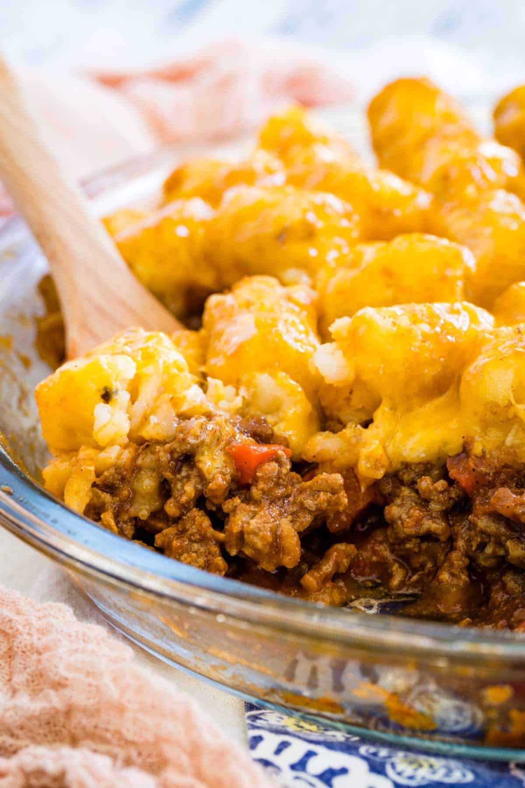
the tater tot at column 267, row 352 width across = 21 millimetres.
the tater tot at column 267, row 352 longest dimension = 34 millimetres.
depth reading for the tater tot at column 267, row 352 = 243 millimetres.
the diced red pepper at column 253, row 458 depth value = 233 millimetres.
